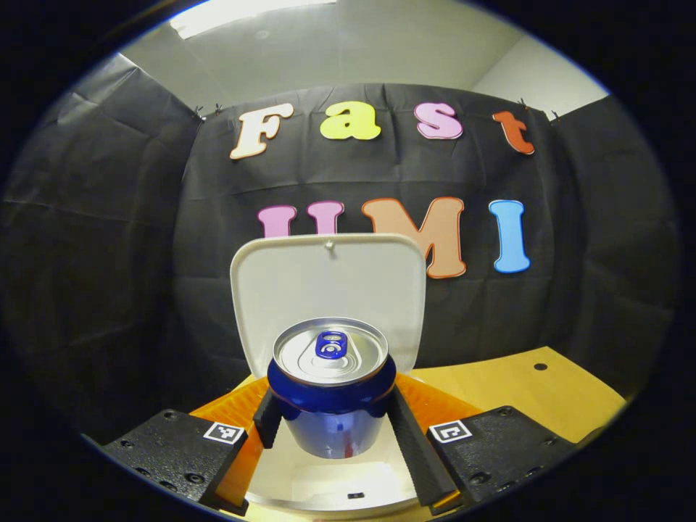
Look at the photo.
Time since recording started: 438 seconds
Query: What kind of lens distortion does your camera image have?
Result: Fisheye, with dark rounded edges
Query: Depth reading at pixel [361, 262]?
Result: 0.217 m.
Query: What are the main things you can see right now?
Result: Gripper, can, open white container, letters, table, black backdrop
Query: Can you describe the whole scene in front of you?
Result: My gripper's two jaws are on either side of a blue and silver drink can, with an open white container behind and below it. The container is on a yellowish table. Black sheets hang around the area, and colorful letters on the back one appear to read "Fast UMI".
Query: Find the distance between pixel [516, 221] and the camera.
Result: 0.639 m.
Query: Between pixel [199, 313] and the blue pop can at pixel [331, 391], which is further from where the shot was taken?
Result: Pixel [199, 313].
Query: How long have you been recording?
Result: I have been recording for 438 seconds.
